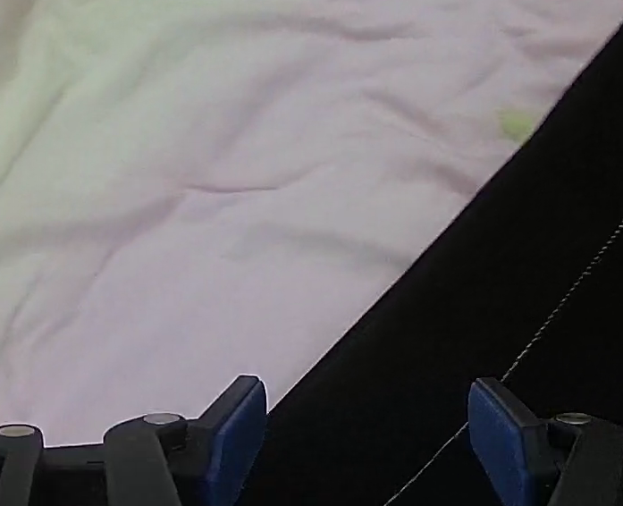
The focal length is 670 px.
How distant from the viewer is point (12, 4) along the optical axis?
42.9cm

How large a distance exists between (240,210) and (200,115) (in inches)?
2.73

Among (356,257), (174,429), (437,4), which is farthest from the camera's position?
(437,4)

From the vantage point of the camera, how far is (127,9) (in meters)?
0.42

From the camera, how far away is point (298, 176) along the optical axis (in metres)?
0.34

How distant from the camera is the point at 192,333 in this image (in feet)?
1.03

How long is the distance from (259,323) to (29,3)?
1.031ft

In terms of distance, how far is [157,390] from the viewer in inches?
12.10

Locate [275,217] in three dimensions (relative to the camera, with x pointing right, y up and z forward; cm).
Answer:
(-1.8, 1.7, 32.9)

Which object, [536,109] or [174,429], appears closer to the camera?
[174,429]

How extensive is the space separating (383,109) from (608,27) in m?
0.13

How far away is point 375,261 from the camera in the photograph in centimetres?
29.9

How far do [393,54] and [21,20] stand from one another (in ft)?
0.91

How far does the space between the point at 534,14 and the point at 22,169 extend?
31.2cm

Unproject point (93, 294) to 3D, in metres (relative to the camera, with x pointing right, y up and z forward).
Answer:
(-0.116, -0.023, 0.339)

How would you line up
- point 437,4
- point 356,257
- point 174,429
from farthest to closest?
point 437,4, point 356,257, point 174,429

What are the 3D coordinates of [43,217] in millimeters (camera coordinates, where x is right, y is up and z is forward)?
(-156, 19, 361)

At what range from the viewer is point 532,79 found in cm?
31.2

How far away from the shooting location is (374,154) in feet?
1.07

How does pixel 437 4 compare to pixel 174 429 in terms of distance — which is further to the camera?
pixel 437 4

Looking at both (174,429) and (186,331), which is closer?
(174,429)

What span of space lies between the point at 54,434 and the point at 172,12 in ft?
0.88

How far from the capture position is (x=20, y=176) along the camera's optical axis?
0.38m
